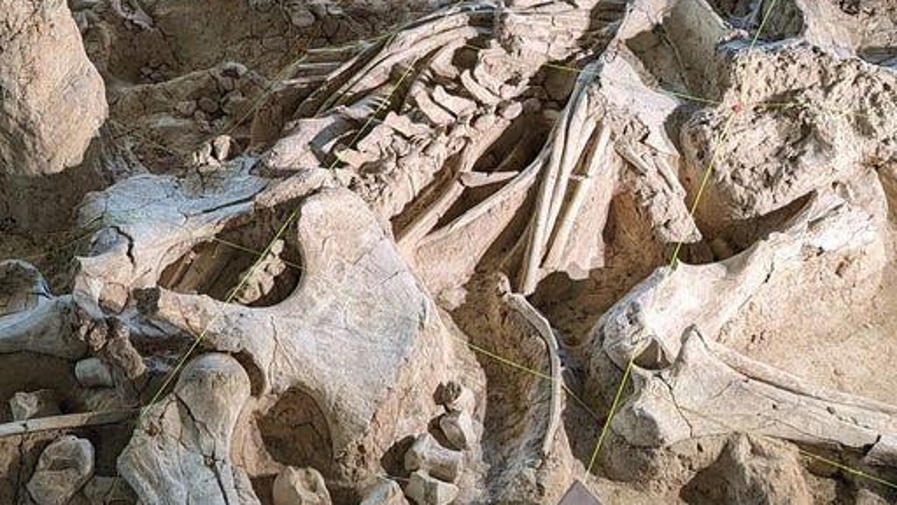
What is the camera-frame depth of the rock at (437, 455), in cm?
333.0
